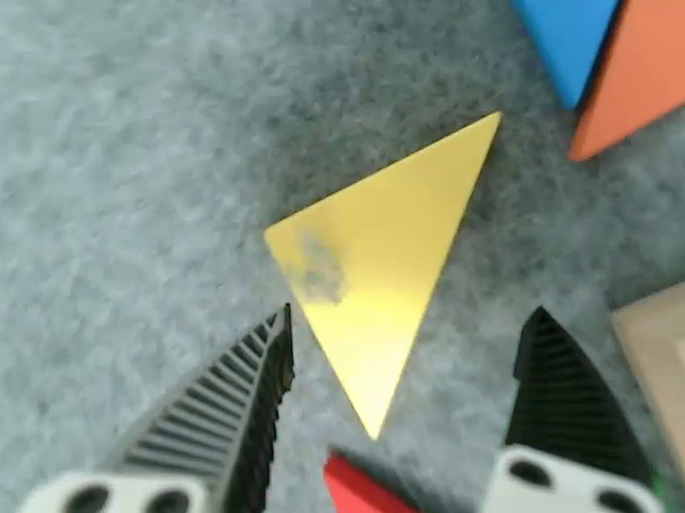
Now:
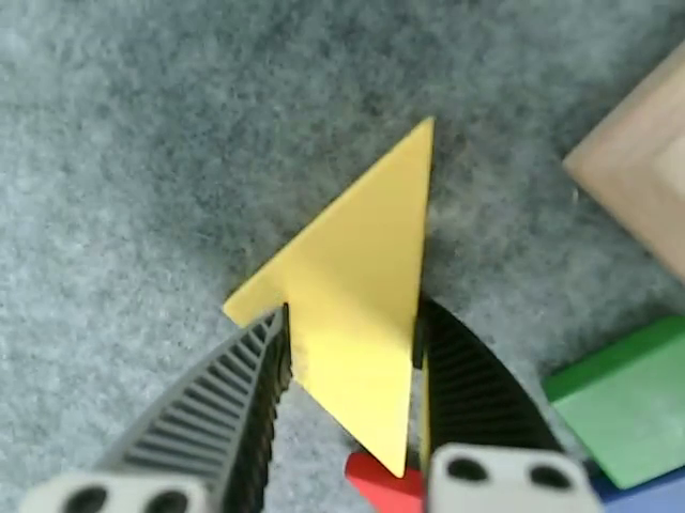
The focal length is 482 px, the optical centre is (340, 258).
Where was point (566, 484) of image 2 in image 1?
on the gripper
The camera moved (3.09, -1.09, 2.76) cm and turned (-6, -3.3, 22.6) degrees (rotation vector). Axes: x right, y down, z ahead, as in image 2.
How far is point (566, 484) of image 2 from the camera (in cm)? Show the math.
Same point in image 1: it moves with the camera, so can't triangulate
Depth ≈ 7.4 cm
